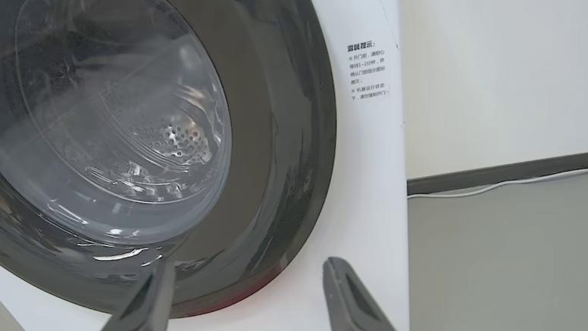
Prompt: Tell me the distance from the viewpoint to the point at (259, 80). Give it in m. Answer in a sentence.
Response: The point at (259, 80) is at a depth of 0.292 m.

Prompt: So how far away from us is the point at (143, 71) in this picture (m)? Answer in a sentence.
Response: Along the camera's viewing axis, the point at (143, 71) is 0.363 m out.

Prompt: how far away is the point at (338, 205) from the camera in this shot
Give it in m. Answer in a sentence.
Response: The camera depth at the point at (338, 205) is 0.384 m.

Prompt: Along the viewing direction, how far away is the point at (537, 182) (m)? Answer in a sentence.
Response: The camera depth at the point at (537, 182) is 0.860 m.

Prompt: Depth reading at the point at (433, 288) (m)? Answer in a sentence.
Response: The camera's distance to the point at (433, 288) comes out to 0.675 m.

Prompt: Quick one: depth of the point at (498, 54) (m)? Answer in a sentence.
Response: The camera sees the point at (498, 54) at a depth of 0.701 m.

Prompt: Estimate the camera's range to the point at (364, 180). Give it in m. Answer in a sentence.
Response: The point at (364, 180) lies at roughly 0.371 m from the camera.

